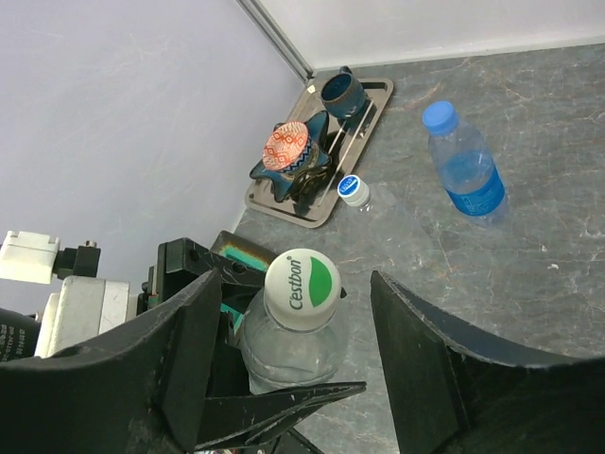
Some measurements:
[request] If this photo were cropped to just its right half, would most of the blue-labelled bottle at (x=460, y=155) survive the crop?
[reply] yes
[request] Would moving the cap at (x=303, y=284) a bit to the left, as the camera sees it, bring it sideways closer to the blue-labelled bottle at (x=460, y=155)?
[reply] no
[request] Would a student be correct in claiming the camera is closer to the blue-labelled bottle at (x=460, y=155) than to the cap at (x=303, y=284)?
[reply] no
